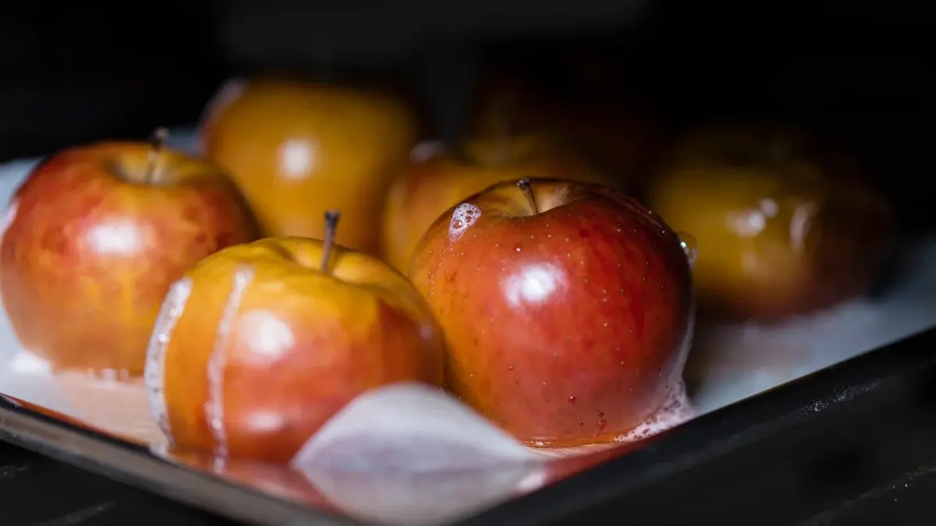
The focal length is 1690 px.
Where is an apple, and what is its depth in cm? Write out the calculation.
Position in the image: (284, 344)
Endpoints: (149, 390), (421, 299)
Size in the image = sqrt((421 - 149)^2 + (390 - 299)^2) = 287 px
Real size: about 7.0 cm
Depth = focal length * real size / size in the image = 1690 * 7.0 / 287 = 41.2 cm
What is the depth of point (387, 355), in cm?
41.4
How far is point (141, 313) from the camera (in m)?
0.483
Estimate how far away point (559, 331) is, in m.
0.432
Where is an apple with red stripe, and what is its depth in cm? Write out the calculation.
Position in the image: (558, 308)
Endpoints: (444, 213), (665, 399)
Size in the image = sqrt((665 - 444)^2 + (399 - 213)^2) = 289 px
Real size: about 7.5 cm
Depth = focal length * real size / size in the image = 1690 * 7.5 / 289 = 43.9 cm
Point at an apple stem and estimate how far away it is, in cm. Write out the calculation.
Position in the image: (329, 237)
Endpoints: (324, 273), (333, 210)
Size in the image = sqrt((333 - 324)^2 + (273 - 210)^2) = 64 px
Real size: about 1.6 cm
Depth = focal length * real size / size in the image = 1690 * 1.6 / 64 = 42.2 cm
